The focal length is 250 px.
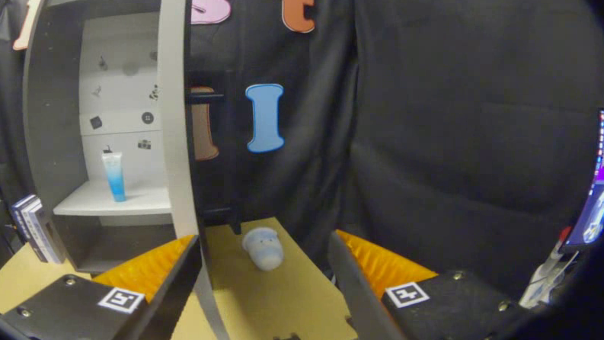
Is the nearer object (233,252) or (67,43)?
(67,43)

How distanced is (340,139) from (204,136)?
64.0 centimetres

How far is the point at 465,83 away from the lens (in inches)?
26.69

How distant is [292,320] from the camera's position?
0.530m

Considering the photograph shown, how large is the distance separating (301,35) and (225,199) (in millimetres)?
891

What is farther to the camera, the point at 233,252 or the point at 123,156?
the point at 233,252

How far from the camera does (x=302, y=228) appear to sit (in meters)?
1.290

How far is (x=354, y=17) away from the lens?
1011 millimetres

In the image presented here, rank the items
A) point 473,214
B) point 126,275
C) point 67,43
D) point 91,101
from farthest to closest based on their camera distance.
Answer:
point 473,214 > point 91,101 > point 67,43 > point 126,275

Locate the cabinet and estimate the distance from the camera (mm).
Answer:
(78, 108), 517 mm

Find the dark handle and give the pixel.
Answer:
(204, 97)

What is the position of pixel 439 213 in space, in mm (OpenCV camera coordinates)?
(528, 204, 840)

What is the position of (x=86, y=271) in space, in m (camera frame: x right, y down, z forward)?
(-0.540, 0.339, 0.419)

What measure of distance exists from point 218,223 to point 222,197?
14.0 centimetres

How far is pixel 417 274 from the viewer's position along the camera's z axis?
100mm

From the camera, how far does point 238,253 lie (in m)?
0.818

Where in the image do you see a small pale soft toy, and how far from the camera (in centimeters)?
(264, 248), 76.2 centimeters

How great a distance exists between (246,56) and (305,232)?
3.381 ft

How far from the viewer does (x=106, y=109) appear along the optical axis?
1.887ft

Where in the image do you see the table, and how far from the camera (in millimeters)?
[260, 314], 545 millimeters

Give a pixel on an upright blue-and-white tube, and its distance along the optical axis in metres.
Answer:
[113, 175], 0.454 metres

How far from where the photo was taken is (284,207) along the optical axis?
46.90 inches
